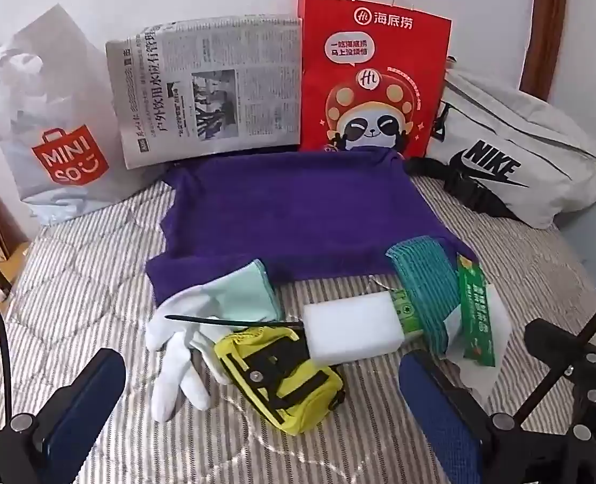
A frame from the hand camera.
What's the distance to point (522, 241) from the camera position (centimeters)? 44.5
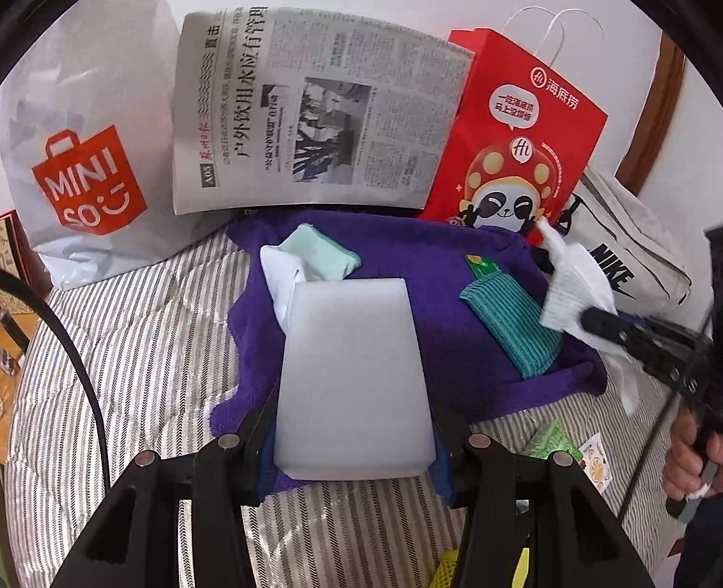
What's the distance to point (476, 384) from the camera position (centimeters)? 22.7
